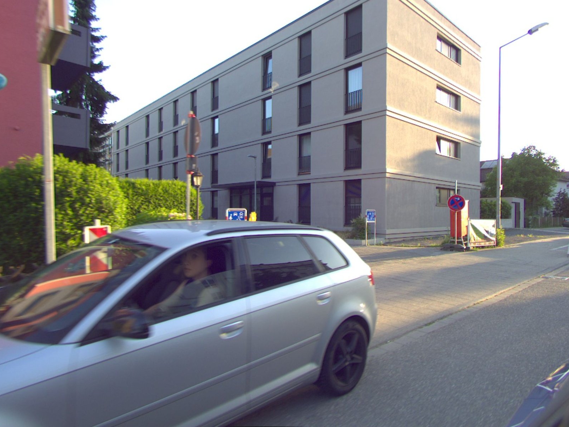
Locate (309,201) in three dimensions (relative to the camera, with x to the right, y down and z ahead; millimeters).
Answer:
(1444, -673, 21051)

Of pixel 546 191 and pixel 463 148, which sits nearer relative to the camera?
pixel 463 148

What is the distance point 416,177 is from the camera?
1897 cm

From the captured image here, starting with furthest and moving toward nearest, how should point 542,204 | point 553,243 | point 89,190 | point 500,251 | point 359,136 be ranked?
point 542,204 → point 359,136 → point 553,243 → point 500,251 → point 89,190

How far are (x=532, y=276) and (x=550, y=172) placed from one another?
4201 centimetres

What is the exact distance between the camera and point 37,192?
213 inches

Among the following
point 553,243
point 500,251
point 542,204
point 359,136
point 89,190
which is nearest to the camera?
point 89,190

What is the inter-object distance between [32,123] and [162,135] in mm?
26155

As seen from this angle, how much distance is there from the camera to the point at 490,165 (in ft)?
173

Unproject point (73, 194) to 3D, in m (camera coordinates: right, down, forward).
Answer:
(-3.53, -0.30, 5.70)

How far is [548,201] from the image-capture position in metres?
40.5

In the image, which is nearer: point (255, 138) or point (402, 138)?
point (402, 138)

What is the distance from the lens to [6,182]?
5.33m

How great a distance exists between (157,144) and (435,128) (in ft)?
88.5

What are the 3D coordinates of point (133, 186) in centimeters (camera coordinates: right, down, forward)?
(-382, -65, 871)

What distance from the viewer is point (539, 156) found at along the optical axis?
1654 inches

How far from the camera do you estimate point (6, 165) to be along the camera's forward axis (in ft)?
18.2

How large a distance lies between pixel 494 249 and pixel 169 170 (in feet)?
94.4

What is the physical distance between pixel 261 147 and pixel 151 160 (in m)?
18.4

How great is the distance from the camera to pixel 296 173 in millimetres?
21524

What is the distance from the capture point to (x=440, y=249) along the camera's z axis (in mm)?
13071

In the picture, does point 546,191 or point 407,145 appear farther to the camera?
point 546,191

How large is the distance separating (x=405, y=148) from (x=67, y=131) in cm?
1504
